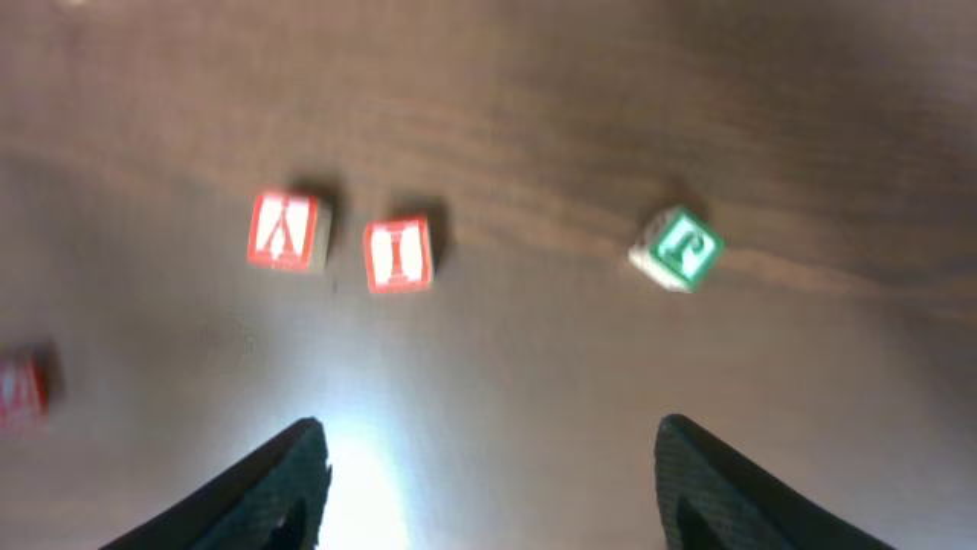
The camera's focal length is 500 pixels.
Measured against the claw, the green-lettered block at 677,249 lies right.
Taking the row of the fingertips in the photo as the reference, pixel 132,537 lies below it.
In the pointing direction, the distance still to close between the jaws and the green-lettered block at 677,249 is 16 centimetres.
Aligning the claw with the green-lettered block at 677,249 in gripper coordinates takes 10 centimetres right and 2 centimetres down.
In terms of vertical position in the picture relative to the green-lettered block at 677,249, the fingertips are further down.
